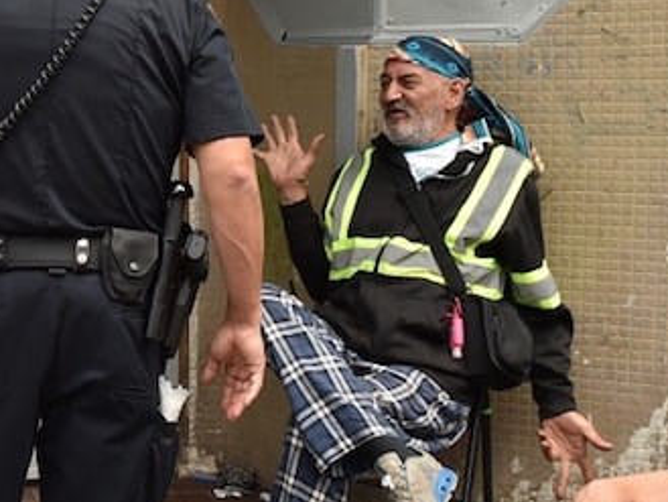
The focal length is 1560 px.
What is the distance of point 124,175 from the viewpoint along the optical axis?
3024mm

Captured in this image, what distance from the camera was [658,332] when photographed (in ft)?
14.9

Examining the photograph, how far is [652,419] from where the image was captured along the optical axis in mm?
4572

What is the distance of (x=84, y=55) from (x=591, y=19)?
6.71 ft

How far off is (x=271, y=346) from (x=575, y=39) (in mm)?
1334

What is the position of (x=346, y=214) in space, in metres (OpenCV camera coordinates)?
(0.03, -0.10, 4.45)

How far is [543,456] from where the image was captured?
468cm

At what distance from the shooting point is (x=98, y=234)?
3.01 meters

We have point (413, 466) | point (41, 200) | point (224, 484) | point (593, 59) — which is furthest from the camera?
point (224, 484)

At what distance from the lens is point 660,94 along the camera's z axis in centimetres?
450

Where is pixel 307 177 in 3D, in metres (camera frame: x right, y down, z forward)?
(-0.08, -0.23, 4.88)

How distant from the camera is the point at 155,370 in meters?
3.12

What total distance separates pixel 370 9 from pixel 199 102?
72.5 inches

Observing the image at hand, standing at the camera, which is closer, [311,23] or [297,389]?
[297,389]

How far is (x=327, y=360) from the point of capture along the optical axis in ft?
13.1

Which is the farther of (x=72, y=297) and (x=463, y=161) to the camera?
(x=463, y=161)

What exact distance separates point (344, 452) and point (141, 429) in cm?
85

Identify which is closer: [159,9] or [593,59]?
[159,9]

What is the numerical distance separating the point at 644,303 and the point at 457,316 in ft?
2.08

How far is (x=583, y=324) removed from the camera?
463 cm

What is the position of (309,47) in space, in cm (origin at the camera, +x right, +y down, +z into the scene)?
(-8, -65, 502)

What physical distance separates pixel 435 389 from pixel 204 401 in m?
1.55

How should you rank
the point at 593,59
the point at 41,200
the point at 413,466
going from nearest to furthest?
the point at 41,200 → the point at 413,466 → the point at 593,59
